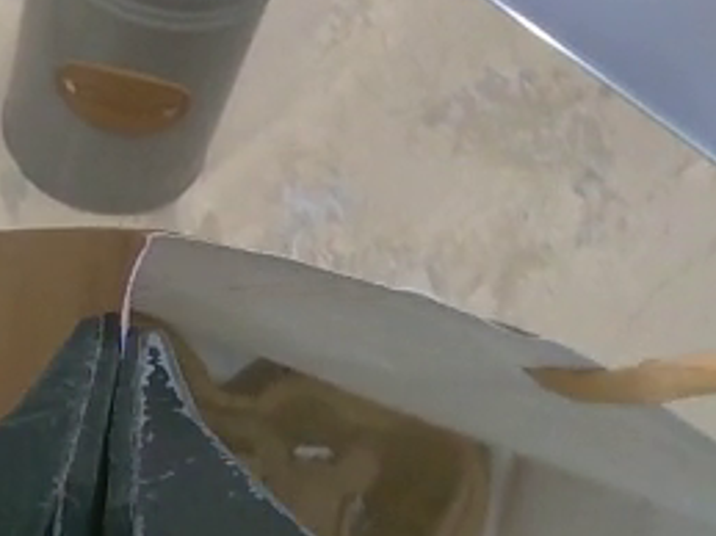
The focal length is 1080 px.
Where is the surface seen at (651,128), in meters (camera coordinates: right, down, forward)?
(0.175, -0.086, 0.685)

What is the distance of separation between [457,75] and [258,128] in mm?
140

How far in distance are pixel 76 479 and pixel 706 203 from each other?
2.034 feet

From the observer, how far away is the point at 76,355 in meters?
0.130

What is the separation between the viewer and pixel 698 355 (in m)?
0.602

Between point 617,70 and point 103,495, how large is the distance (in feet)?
2.297

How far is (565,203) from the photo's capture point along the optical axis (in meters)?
0.626

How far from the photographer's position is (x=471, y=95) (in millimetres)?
647

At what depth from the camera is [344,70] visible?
24.41 inches

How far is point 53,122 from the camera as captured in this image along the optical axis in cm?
46.4

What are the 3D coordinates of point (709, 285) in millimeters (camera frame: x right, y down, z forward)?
(190, 8, 633)

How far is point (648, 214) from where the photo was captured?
64.6cm

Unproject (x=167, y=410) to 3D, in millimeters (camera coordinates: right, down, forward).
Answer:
(-20, 15, 112)

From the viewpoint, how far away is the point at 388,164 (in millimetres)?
594

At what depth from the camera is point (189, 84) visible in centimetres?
44.1
